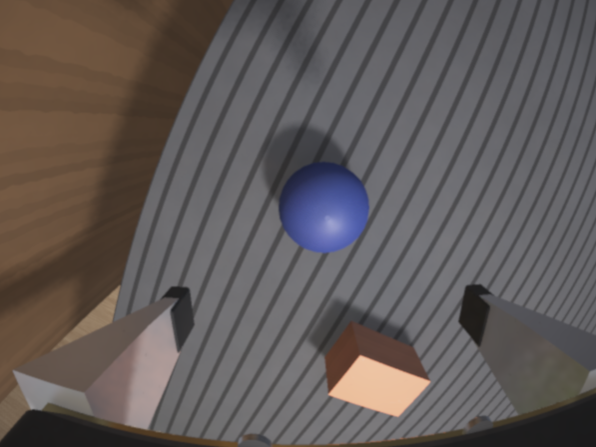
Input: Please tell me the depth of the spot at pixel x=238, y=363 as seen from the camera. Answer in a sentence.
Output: I'd estimate 30.2 cm.
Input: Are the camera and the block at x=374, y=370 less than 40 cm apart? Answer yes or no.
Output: yes
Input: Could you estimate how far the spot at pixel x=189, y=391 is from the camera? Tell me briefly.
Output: Maybe 31.4 cm.
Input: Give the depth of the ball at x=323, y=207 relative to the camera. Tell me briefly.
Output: Roughly 19.8 cm.
